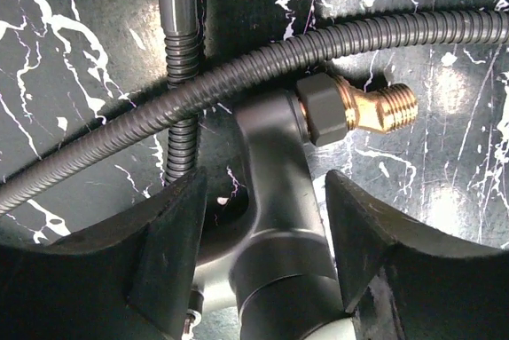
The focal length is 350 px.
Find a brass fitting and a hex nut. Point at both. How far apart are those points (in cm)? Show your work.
Brass fitting: pixel (386, 109), depth ≈ 14.9 cm
Hex nut: pixel (317, 90), depth ≈ 14.0 cm
Gap across the image ≈ 3.2 cm
Depth gap = 14.9 − 14.0 = 0.9 cm
Distance = √(gap across the image² + depth gap²) = √(3.2² + 0.9²) = 3.3 cm
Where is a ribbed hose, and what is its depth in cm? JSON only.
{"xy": [301, 51], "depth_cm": 14.1}
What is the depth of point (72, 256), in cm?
4.7
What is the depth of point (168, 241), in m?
0.092
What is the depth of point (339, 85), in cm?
14.4
